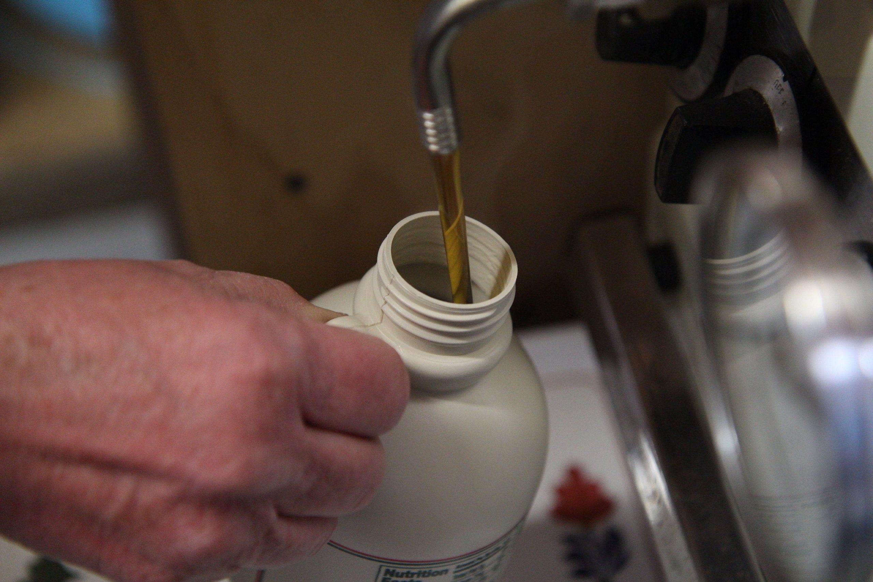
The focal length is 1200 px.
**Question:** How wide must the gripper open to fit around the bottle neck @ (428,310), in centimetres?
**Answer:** approximately 4.7 cm

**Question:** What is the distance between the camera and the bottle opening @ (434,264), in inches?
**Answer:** approximately 14.9 in

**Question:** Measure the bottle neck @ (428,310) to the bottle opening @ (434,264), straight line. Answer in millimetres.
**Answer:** approximately 44 mm

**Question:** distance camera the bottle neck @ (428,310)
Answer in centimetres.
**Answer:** approximately 33.8 cm

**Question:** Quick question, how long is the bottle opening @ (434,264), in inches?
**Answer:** approximately 1.6 in

